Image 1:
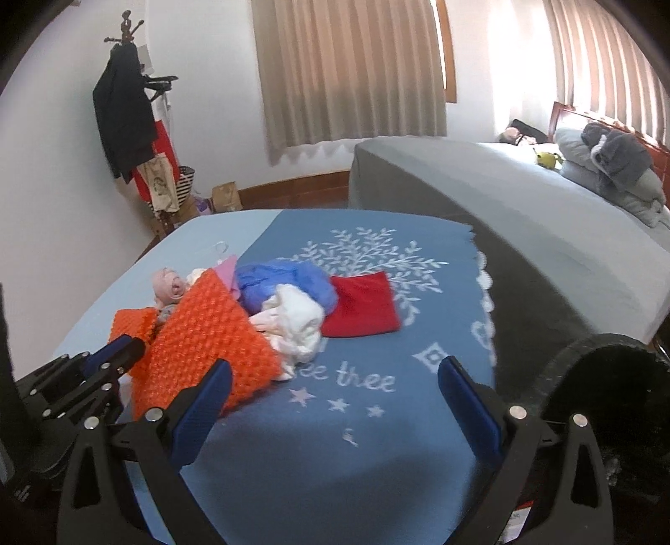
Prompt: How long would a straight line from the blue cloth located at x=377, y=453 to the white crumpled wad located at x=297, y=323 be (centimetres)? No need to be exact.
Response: 10

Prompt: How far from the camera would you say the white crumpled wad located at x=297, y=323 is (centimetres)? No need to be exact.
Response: 17

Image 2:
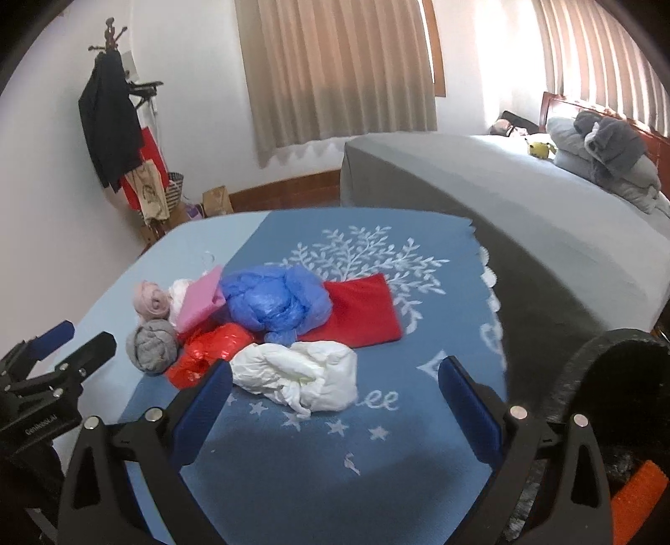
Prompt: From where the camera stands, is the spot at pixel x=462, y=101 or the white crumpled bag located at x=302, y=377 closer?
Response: white crumpled bag located at x=302, y=377

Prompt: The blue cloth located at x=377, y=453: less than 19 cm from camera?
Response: Yes

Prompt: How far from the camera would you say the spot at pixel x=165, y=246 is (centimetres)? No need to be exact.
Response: 42

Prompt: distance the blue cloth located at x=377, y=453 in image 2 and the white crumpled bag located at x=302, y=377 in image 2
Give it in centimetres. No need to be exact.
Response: 7

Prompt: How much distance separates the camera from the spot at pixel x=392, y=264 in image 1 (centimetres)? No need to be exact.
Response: 30

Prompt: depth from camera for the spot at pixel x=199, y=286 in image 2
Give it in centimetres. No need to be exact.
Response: 21

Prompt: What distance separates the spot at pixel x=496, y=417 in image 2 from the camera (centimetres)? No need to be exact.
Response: 6

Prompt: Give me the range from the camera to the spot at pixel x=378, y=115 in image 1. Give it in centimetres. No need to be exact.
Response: 172

